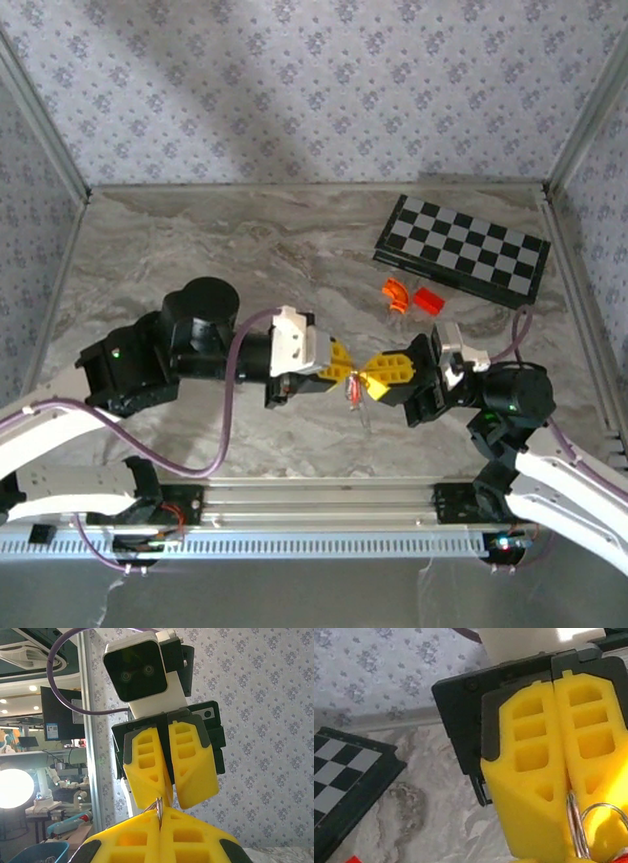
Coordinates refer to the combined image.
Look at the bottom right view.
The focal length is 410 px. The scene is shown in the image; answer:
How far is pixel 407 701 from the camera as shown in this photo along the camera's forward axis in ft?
2.80

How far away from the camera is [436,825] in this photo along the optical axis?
602 mm

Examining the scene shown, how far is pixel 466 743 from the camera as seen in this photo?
18.0 centimetres

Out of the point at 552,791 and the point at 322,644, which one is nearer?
the point at 552,791

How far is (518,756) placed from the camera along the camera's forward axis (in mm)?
122

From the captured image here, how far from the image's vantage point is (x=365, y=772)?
0.66 meters

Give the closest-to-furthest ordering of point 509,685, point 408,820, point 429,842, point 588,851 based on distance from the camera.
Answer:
1. point 588,851
2. point 509,685
3. point 429,842
4. point 408,820

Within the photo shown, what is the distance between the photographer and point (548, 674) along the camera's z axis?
0.15 m

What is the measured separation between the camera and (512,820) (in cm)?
11.8

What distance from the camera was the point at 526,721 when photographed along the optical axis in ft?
0.42

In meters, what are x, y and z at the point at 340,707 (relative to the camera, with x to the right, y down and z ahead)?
(-0.259, -0.079, 0.887)

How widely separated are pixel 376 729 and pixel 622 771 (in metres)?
0.76

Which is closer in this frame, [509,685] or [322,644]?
[509,685]

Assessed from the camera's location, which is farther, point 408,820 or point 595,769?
point 408,820

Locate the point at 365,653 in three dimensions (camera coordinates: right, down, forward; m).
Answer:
(-0.187, -0.167, 0.781)

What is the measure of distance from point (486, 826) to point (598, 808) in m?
0.49

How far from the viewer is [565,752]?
11.5 cm

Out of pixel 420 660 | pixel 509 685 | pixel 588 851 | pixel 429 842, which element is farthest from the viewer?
pixel 420 660

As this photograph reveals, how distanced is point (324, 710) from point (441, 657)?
29.1 cm

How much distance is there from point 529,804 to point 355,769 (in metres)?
0.60

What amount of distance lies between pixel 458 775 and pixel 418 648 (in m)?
0.25

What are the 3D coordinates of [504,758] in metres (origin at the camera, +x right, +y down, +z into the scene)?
(0.010, 0.004, 0.121)

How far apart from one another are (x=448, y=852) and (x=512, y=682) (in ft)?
1.45
